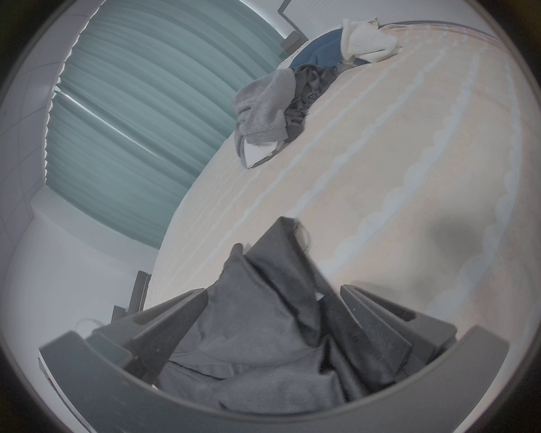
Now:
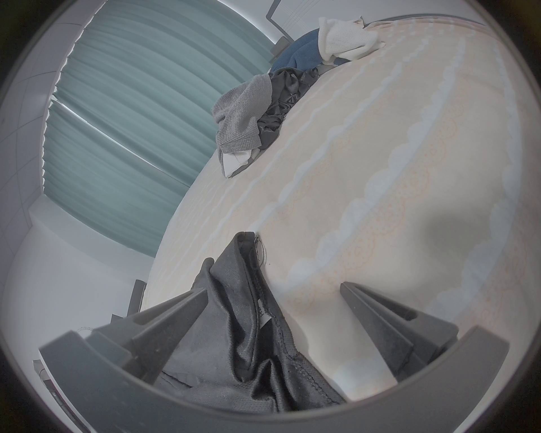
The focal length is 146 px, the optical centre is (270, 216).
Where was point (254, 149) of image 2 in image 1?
[280, 141]
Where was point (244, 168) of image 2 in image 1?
[268, 159]
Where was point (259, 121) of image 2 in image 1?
[285, 114]
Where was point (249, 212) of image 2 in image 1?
[283, 200]
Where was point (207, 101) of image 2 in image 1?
[215, 93]
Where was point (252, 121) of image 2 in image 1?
[279, 114]
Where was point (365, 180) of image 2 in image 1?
[401, 174]
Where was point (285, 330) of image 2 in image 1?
[340, 305]
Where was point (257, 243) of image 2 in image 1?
[298, 229]
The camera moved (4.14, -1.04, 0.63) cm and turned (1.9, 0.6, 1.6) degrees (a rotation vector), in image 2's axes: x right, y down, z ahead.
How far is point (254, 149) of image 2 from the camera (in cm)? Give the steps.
Match in image 1: (280, 141)
Lens distortion: too large to triangulate
Depth by eye ≈ 25.2 cm
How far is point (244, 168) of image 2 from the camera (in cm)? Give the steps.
Match in image 1: (268, 159)
Lens distortion: small
Corrected for the turn = (268, 159) rotated by (-1.9, -0.6, -1.6) degrees = (265, 165)
Disparity in x = 265 - 244 = 21 px
Pixels from centre = 265 - 270 = -5 px
Depth = (focal length * move right - pixels from centre * move ahead) / disparity = (146 * 4.14 - (-5) * 0.63) / 21 = (604.44 - (-3.15)) / 21 = 607.59 / 21 = 28.9 cm
